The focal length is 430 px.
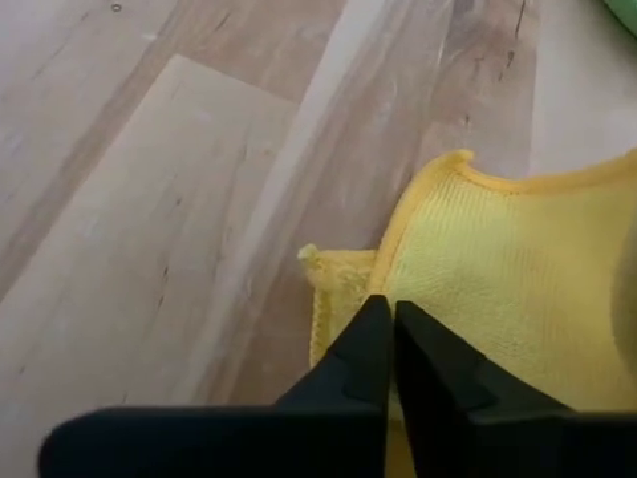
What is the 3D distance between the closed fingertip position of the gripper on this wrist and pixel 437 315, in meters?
0.020

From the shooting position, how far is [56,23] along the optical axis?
135 mm

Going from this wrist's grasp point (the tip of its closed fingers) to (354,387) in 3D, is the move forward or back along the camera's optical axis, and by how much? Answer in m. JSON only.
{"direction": "back", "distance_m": 0.046}

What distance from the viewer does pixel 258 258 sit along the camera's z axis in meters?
0.120

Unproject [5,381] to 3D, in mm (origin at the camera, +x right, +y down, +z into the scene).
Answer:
(-67, 31, 96)

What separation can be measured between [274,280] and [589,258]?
10.1 centimetres

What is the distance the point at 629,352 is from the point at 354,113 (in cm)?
10.7

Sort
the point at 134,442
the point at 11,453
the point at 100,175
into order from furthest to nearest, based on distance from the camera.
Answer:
the point at 100,175 → the point at 11,453 → the point at 134,442

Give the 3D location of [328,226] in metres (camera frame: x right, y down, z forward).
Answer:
(0.003, -0.004, 0.129)

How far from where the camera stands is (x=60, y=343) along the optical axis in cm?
10.1

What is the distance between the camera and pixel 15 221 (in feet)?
0.360

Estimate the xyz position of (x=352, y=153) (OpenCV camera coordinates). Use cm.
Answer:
(1.1, -2.8, 14.2)

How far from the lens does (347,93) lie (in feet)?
0.496

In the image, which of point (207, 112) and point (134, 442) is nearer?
point (134, 442)

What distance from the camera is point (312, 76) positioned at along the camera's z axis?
15.1 centimetres

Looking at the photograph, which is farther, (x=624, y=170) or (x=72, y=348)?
(x=624, y=170)

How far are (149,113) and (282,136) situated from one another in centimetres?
3.9

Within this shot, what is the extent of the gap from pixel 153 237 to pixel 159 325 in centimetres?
2.4

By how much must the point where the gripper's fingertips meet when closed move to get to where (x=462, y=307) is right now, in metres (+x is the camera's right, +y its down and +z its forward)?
(0.023, 0.001, 0.014)

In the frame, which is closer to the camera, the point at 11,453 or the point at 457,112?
the point at 11,453

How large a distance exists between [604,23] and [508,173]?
13.1cm

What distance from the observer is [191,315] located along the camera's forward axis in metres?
0.110

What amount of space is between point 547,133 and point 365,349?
14.1cm

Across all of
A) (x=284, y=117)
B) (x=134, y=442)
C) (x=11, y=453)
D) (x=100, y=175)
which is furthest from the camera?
(x=284, y=117)

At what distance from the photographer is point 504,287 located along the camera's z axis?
0.127 m

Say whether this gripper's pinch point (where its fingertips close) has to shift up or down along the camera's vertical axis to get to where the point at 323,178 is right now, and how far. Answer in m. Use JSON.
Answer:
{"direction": "up", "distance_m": 0.038}

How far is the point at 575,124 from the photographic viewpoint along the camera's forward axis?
174mm
